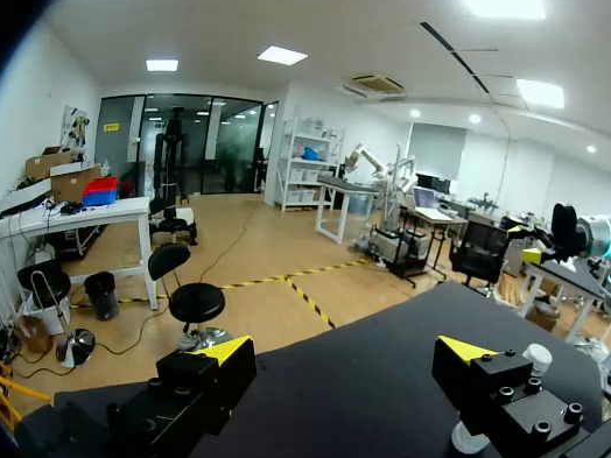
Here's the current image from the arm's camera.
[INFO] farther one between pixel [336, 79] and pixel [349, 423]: pixel [336, 79]
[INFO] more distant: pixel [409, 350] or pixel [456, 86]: pixel [456, 86]
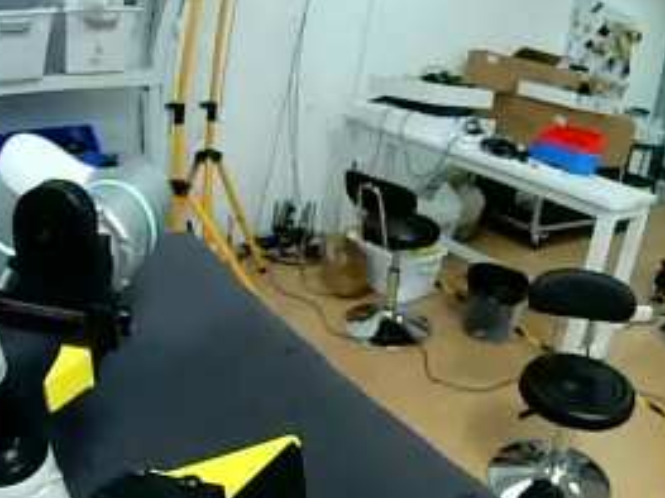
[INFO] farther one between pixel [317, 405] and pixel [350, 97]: pixel [350, 97]
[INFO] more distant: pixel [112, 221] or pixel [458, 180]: pixel [458, 180]
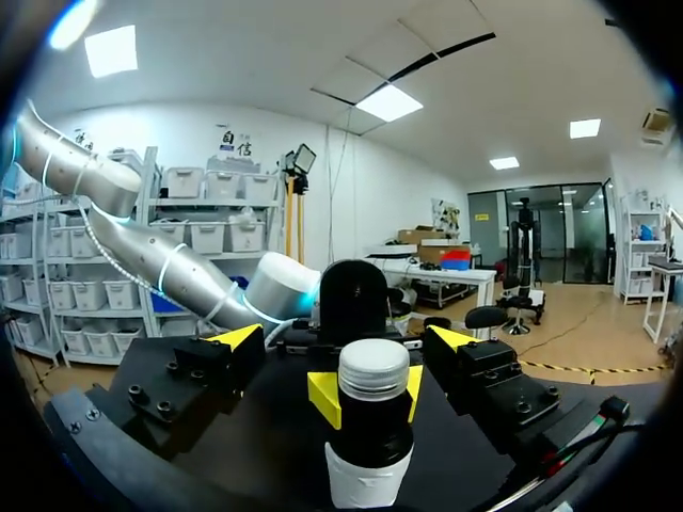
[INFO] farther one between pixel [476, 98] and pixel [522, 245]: pixel [522, 245]
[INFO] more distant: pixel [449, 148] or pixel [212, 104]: pixel [449, 148]
